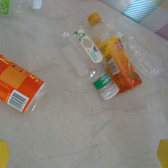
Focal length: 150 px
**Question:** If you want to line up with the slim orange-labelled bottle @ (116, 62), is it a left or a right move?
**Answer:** right

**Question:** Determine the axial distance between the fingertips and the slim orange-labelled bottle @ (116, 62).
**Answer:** I'd say 0.261m.

